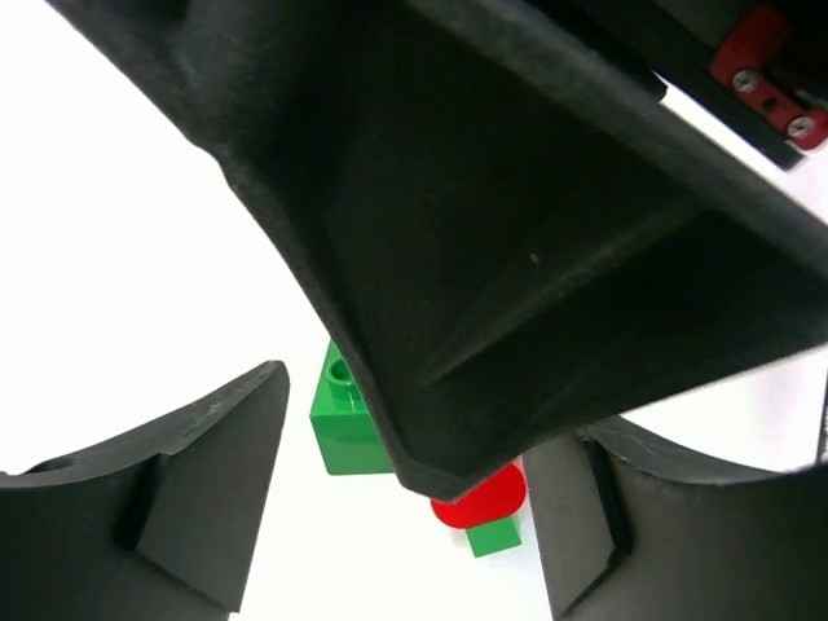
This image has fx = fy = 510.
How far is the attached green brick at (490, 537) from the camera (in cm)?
31.6
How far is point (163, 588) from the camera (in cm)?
8.1
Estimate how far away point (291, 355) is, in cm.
37.3
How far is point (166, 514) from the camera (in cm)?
8.2
